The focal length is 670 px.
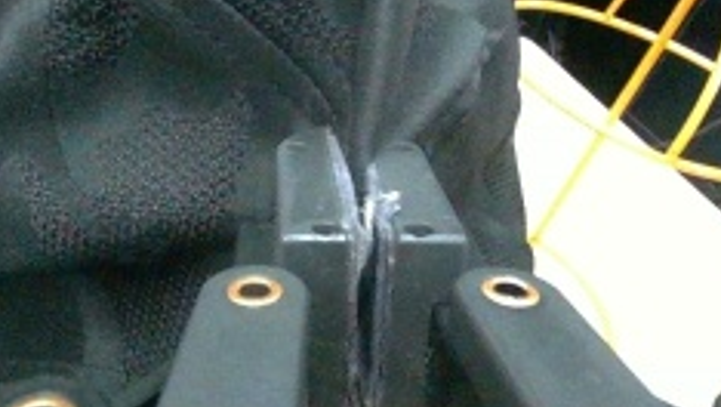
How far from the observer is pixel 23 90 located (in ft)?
0.325

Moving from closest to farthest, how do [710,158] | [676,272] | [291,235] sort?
[291,235]
[676,272]
[710,158]

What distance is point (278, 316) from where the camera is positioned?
0.226ft

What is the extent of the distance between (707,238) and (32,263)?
609mm

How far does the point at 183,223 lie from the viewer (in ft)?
0.348

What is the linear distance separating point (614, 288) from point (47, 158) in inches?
18.89

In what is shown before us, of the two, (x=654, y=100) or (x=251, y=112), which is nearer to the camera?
(x=251, y=112)

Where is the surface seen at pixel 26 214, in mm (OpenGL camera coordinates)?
(-52, -2, -99)

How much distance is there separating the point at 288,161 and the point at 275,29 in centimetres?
2.3

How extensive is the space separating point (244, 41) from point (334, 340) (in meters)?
0.050

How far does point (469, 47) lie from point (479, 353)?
89 mm

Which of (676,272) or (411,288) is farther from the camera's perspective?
(676,272)

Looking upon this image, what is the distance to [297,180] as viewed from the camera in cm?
9.2

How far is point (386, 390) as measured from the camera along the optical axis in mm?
87

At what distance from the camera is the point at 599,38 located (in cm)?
171.5

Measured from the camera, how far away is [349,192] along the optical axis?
0.091m

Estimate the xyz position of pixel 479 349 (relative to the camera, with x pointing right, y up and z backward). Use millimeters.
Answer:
(11, -14, -70)

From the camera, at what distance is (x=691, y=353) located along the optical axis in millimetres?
491

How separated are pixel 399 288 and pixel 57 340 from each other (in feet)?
0.205

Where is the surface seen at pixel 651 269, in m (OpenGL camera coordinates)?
(0.220, -0.049, -0.548)

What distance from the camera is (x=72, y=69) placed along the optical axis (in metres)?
0.100

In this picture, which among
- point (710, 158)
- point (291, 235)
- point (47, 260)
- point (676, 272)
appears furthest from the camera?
point (710, 158)
